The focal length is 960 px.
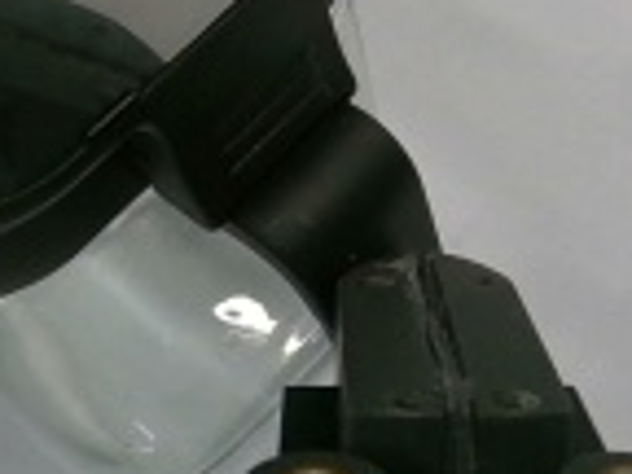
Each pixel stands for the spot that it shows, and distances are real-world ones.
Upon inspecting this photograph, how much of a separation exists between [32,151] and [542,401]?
0.146ft

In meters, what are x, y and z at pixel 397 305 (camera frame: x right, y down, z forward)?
(0.007, 0.006, 0.087)

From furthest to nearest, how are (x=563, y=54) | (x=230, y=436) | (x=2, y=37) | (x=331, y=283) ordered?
(x=563, y=54), (x=230, y=436), (x=331, y=283), (x=2, y=37)

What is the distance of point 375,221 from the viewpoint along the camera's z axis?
8.5 centimetres

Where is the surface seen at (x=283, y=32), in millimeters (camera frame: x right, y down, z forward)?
(-3, -19, 91)

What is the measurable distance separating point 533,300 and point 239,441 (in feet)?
0.187

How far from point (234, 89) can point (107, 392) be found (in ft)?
0.318

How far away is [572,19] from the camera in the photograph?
0.674ft

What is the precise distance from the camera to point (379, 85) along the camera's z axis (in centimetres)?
20.6

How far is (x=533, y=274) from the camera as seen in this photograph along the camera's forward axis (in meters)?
0.171

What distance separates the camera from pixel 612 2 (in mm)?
206

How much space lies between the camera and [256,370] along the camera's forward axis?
0.168 meters

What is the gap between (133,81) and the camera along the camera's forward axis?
8.0 centimetres

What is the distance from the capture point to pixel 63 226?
10.1cm

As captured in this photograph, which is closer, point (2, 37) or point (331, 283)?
point (2, 37)

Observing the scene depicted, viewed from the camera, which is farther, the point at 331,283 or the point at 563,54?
the point at 563,54

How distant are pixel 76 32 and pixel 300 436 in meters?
0.039
